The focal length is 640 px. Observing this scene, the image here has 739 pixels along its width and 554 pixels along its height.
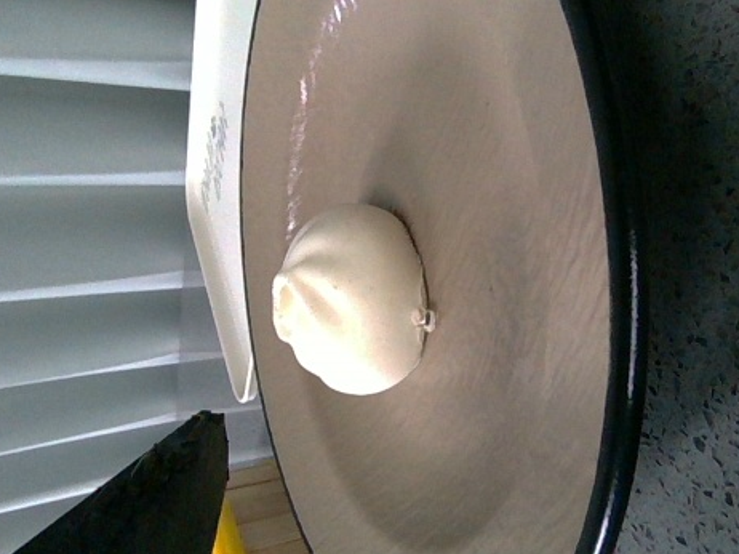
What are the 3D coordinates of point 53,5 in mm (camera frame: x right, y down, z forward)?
(-271, -234, 571)

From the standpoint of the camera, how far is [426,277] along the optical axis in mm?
186

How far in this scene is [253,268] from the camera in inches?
10.94

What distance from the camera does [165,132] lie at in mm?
685

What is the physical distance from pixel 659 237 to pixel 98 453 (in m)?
1.040

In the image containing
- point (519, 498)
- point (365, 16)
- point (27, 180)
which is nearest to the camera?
point (519, 498)

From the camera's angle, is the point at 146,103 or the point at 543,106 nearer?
the point at 543,106

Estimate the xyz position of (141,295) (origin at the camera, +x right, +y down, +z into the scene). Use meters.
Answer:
(-0.295, 0.024, 0.852)

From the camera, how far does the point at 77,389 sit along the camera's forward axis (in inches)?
35.82

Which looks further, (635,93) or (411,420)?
(411,420)

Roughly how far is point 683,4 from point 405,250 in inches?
3.63

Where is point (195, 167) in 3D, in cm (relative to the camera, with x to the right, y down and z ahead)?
(-16.5, -10.5, 62.4)

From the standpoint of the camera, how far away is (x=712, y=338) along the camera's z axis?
12.2 centimetres

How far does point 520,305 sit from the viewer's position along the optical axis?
14.6cm

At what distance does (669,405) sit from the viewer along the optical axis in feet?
0.438

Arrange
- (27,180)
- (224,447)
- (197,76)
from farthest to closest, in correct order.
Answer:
(27,180), (197,76), (224,447)

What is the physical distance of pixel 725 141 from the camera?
0.383 ft

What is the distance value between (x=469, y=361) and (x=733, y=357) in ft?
0.224

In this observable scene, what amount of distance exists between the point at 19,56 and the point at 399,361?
1.741 feet

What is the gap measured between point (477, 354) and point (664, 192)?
62mm

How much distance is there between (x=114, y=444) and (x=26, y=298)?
364mm

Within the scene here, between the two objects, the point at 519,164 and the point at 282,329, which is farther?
the point at 282,329

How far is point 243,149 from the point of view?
10.57 inches
